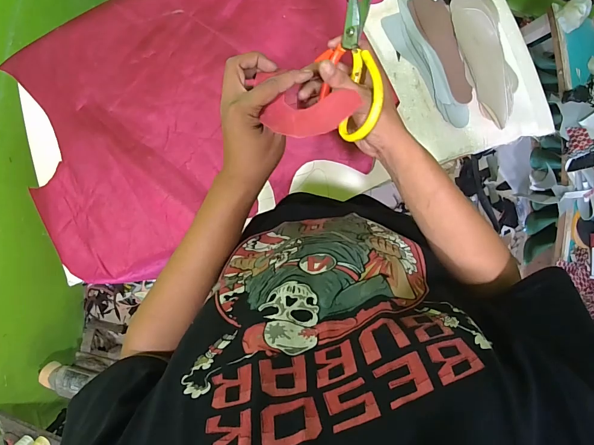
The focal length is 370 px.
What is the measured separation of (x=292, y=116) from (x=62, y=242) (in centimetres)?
64.2

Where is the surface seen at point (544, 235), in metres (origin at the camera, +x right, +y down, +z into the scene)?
(0.941, 0.071, 1.169)

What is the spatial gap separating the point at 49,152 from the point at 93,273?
0.970ft

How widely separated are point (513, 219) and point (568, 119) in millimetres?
692

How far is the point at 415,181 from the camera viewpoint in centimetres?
40.4

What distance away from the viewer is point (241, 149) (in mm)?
376

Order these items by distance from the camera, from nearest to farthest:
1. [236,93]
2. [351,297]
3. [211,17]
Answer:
[351,297] < [236,93] < [211,17]

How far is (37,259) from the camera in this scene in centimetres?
107.8

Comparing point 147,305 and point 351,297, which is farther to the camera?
point 147,305

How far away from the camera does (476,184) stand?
141.9 centimetres

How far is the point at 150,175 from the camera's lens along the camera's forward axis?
703mm

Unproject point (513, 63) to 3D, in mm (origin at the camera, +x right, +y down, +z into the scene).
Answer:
(503, -333, 672)

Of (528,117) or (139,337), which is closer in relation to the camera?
(139,337)

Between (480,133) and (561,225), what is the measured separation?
0.461 metres

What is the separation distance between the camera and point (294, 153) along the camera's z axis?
696 millimetres

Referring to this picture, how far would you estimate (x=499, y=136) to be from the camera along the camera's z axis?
70.8 centimetres

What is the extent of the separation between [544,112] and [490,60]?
18.4cm

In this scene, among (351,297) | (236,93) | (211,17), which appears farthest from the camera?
(211,17)

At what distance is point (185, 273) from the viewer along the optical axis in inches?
15.56

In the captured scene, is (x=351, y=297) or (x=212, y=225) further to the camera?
(x=212, y=225)

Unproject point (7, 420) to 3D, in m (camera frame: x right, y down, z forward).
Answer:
(-0.893, 0.691, 0.801)

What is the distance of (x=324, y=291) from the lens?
1.042 ft

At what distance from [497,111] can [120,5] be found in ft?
2.833
